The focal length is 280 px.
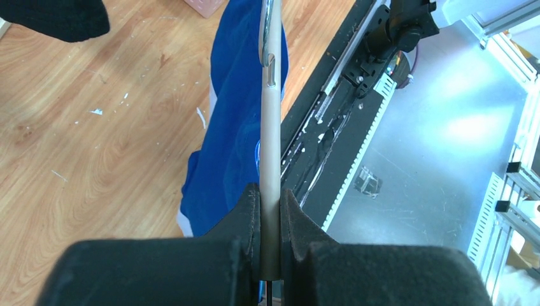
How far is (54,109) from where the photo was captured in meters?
0.348

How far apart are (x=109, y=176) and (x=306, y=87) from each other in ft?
1.118

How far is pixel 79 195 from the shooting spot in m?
0.349

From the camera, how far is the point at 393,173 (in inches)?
21.12

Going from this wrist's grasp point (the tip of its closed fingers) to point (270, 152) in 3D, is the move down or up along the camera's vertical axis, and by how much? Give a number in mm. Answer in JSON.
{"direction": "up", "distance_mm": 20}

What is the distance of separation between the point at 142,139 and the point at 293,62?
280mm

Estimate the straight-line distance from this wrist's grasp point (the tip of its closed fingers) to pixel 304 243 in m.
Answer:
0.076

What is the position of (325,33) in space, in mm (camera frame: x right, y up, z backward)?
(95, 230, -516)

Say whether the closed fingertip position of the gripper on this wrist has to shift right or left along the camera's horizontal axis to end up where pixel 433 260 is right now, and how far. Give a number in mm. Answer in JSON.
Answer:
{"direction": "right", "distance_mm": 20}

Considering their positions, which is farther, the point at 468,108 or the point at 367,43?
the point at 468,108

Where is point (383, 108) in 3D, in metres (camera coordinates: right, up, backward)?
(0.216, 0.095, -0.545)

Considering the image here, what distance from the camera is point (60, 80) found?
354mm

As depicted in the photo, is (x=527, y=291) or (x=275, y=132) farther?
(x=527, y=291)

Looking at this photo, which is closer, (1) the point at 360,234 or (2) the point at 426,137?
(1) the point at 360,234

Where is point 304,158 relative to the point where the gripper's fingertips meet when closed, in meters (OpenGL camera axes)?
(0.052, 0.014, -0.322)

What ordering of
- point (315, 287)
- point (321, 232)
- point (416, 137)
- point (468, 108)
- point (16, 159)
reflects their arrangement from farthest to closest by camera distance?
point (468, 108), point (416, 137), point (16, 159), point (321, 232), point (315, 287)

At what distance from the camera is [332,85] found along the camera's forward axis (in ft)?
1.671

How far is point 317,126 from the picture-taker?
0.488 m

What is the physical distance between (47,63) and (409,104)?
24.31 inches

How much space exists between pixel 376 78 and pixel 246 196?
1.636ft

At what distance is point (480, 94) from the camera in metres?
0.662

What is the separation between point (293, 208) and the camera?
0.348 ft

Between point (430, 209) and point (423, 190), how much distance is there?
0.043 meters

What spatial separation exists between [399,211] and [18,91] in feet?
2.042

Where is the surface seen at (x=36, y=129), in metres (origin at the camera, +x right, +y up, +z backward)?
(-0.298, 0.033, -0.339)

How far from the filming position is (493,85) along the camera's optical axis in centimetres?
68.5

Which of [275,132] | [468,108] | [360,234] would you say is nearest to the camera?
[275,132]
